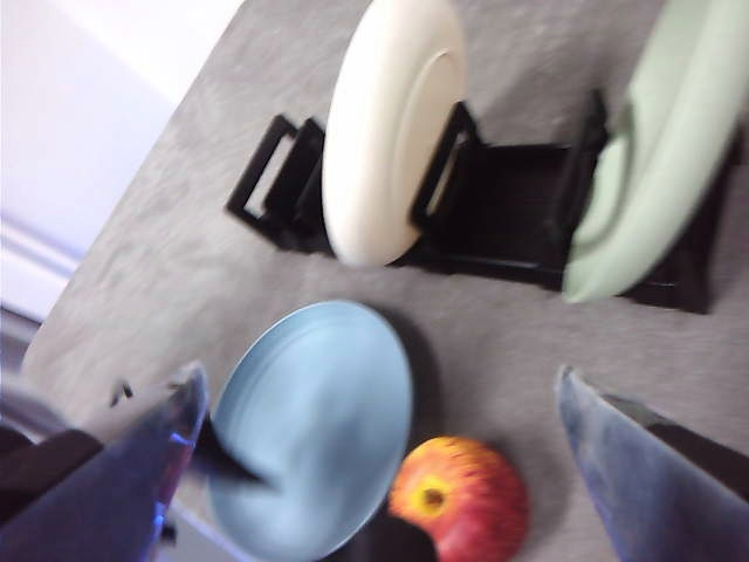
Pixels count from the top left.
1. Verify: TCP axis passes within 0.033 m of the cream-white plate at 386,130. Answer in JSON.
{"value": false}
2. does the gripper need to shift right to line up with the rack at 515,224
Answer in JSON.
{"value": true}
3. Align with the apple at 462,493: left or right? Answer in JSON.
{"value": "right"}
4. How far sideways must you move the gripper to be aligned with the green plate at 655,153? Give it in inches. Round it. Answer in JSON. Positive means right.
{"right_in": 4}
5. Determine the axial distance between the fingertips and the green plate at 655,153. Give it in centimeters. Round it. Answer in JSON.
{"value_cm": 8}
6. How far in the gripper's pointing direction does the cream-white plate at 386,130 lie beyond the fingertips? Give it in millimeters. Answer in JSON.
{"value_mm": 192}
